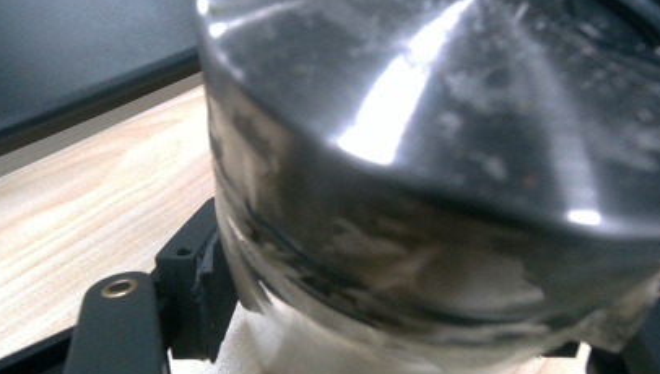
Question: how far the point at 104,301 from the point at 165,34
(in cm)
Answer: approx 17.6 centimeters

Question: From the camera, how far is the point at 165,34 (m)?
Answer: Its depth is about 0.195 meters.

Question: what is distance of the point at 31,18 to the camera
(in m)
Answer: 0.187 meters or so.

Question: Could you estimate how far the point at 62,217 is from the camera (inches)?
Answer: It's roughly 5.3 inches from the lens.

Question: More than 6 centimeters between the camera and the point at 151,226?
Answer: yes

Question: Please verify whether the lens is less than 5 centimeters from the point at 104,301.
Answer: no

